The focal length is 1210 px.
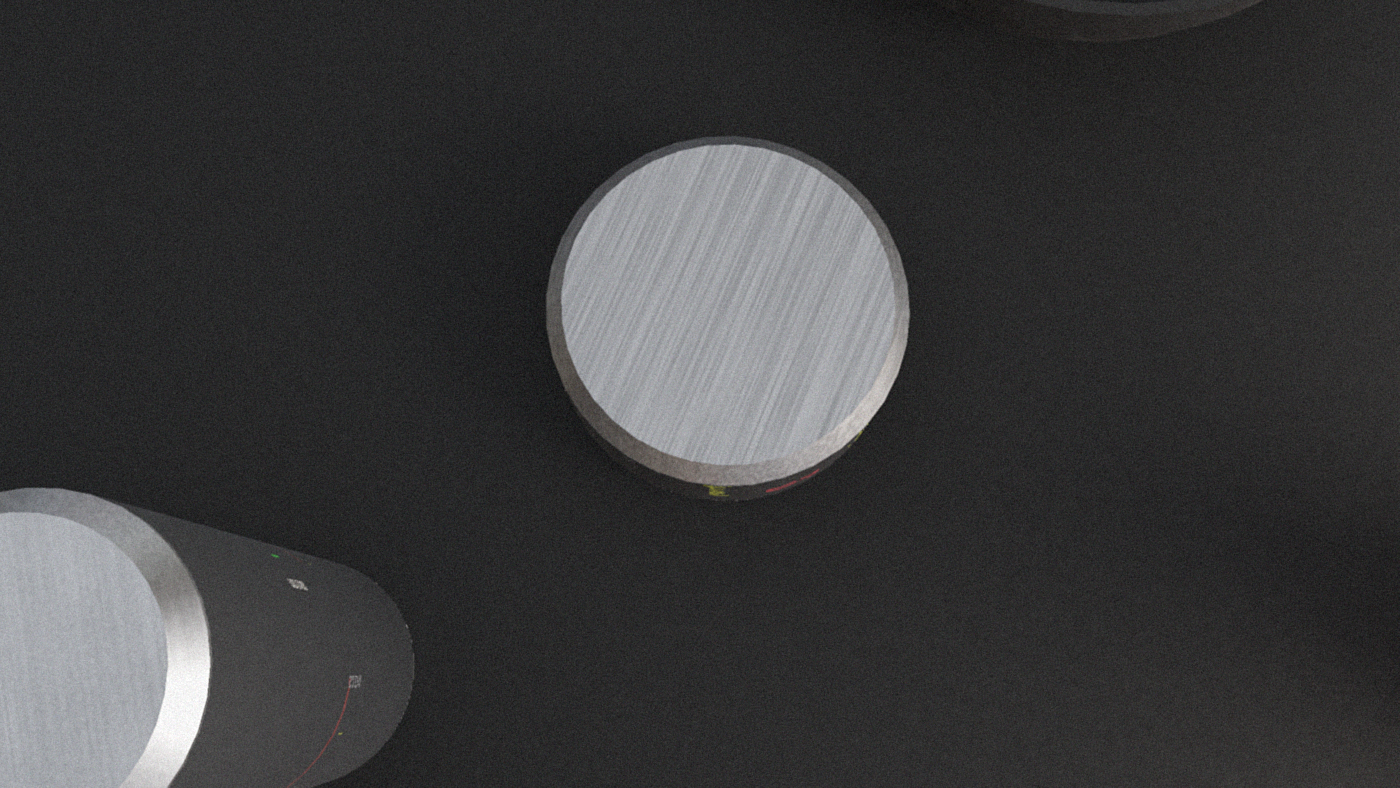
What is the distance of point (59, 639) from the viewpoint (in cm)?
16.5

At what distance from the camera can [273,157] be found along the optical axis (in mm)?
324

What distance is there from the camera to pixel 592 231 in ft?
0.928

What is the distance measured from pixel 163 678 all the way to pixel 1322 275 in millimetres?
290

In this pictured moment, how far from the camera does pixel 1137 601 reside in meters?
0.300

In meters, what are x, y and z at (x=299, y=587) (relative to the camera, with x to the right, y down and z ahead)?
(-0.073, 0.035, 0.222)

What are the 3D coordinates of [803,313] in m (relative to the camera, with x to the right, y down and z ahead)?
(0.024, -0.019, 0.279)

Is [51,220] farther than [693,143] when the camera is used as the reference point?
Yes

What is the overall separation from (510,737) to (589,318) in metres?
0.103

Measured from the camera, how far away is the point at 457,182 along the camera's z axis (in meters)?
0.323

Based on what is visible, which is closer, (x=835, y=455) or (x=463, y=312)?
(x=835, y=455)

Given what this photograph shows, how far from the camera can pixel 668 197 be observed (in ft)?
0.934

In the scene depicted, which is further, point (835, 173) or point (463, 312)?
point (463, 312)

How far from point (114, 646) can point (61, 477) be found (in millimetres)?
162

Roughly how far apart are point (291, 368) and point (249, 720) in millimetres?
142

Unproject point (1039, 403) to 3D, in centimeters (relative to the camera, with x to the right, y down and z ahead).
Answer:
(8.7, 0.2, 31.0)

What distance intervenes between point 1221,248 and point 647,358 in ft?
0.520

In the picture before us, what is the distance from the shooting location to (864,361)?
0.276 meters

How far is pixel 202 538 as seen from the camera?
7.55 inches

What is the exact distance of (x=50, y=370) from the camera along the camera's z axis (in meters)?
0.311

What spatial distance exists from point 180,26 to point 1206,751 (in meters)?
0.326
